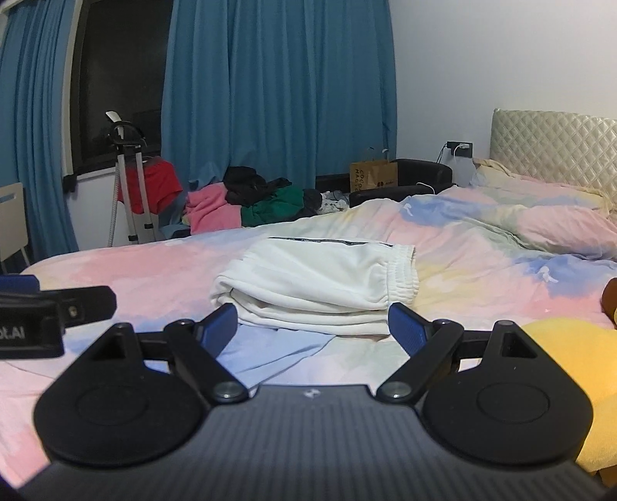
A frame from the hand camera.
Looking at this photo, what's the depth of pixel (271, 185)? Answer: 60.3 in.
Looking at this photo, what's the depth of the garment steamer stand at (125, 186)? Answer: 43.5 in.
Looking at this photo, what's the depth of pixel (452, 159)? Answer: 58.6 in.
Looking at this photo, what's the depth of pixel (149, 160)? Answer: 51.2 in.
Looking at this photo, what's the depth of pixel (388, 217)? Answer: 33.3 in.
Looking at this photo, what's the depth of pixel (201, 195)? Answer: 59.5 in.
